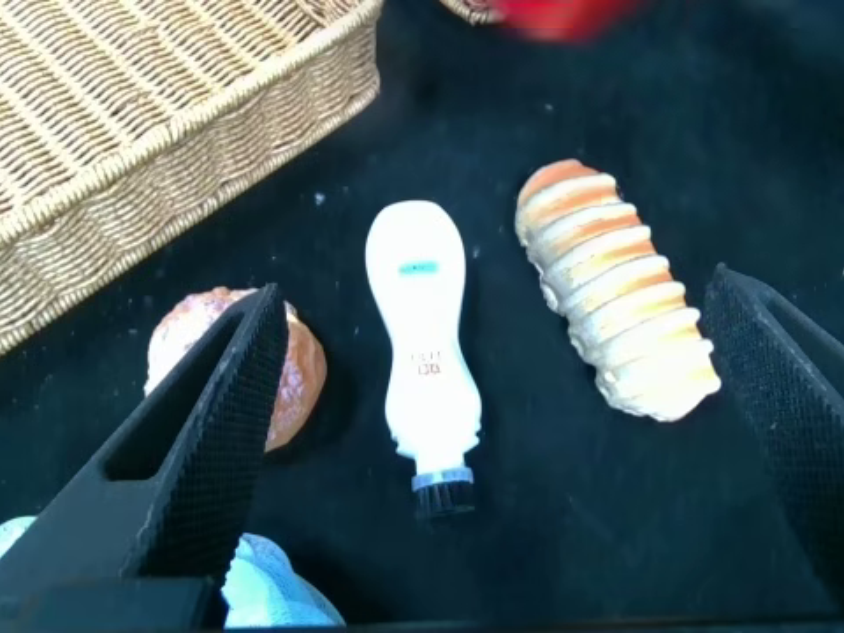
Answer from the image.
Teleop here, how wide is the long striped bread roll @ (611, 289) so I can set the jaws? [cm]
Measured across, the long striped bread roll @ (611, 289) comes to 5.7 cm.
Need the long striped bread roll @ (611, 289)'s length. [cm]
At full length, the long striped bread roll @ (611, 289) measures close to 14.5 cm.
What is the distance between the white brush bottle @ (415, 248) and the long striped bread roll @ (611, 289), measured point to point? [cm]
The long striped bread roll @ (611, 289) lies at a distance from the white brush bottle @ (415, 248) of about 9.6 cm.
